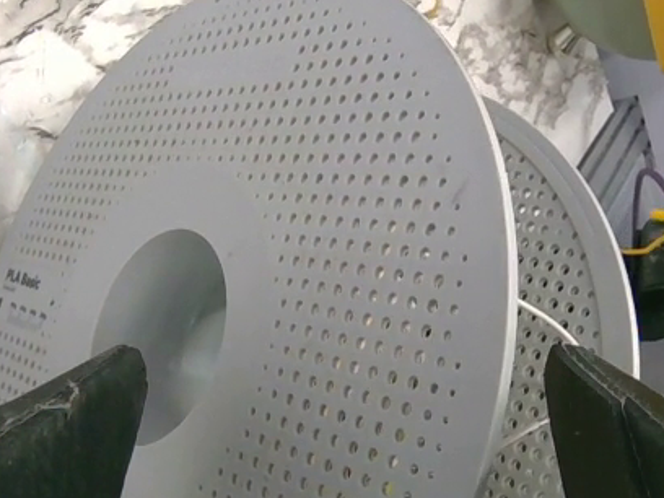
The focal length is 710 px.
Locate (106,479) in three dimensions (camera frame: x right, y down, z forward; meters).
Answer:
(-0.040, 0.042, 0.129)

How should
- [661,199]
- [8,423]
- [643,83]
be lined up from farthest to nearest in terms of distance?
[661,199], [643,83], [8,423]

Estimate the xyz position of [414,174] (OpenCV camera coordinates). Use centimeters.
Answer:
(1.6, -1.4, 13.3)

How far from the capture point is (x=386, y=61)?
0.148 m

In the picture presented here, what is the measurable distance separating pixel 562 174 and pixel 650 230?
369 millimetres

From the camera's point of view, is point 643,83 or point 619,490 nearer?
point 619,490

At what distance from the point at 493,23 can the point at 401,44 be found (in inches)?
17.05

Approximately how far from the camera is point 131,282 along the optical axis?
0.196 metres

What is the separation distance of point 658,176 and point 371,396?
2.498 ft

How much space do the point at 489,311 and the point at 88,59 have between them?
225mm

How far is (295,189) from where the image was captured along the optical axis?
0.510ft

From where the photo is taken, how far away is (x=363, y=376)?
12.8cm

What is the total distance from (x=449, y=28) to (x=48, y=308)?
36.6 centimetres

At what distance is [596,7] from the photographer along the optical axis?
0.557m

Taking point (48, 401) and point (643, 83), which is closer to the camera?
point (48, 401)

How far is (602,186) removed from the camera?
68.6cm

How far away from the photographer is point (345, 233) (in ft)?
0.463

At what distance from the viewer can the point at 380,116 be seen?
0.474 feet

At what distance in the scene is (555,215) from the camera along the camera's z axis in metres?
0.181

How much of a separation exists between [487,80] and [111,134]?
372mm

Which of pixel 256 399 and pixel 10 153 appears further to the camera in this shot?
pixel 10 153

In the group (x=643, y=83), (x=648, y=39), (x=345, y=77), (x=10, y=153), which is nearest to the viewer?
(x=345, y=77)

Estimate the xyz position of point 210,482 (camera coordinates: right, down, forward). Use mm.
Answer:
(-25, 48, 146)
